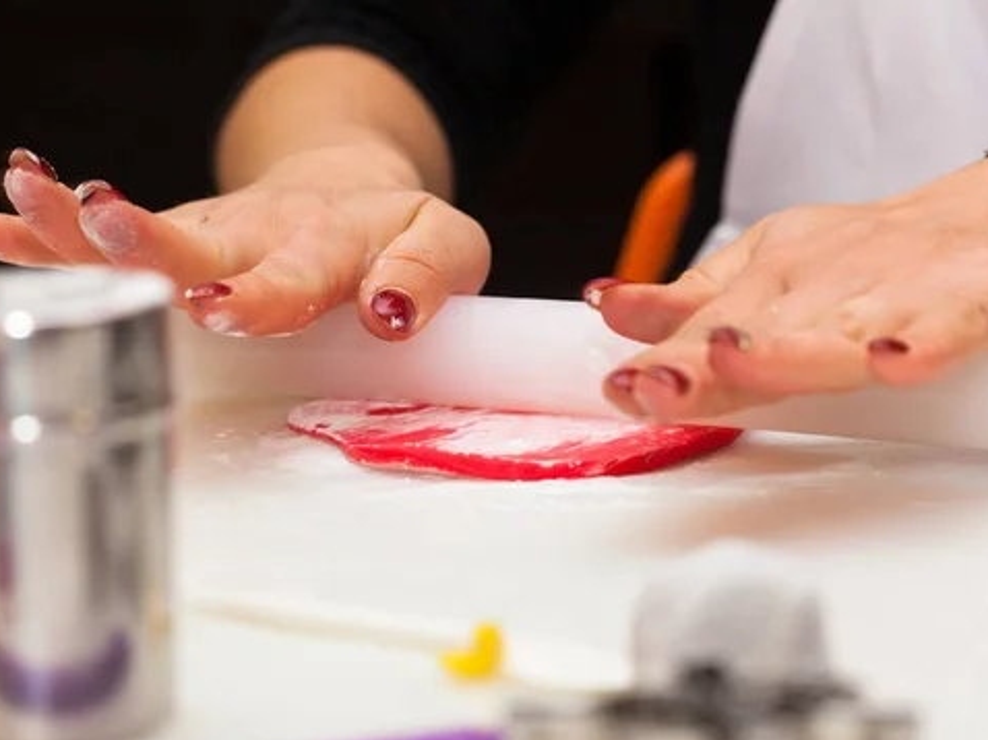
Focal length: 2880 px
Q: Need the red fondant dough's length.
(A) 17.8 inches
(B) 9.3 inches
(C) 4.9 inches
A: C
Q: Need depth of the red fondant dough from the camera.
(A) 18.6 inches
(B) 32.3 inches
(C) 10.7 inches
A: B
